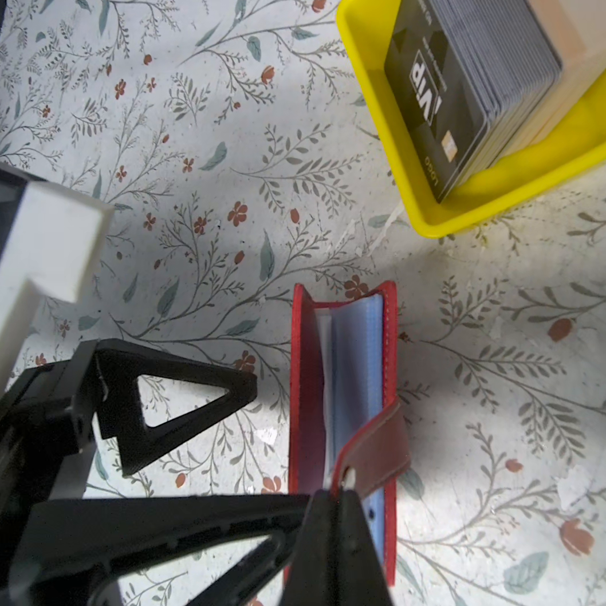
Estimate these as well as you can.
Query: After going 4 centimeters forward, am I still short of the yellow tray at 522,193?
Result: yes
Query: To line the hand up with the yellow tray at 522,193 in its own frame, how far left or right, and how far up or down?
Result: To center the yellow tray at 522,193 on the tool axis, the gripper moves 6.8 centimeters right and 5.4 centimeters up.
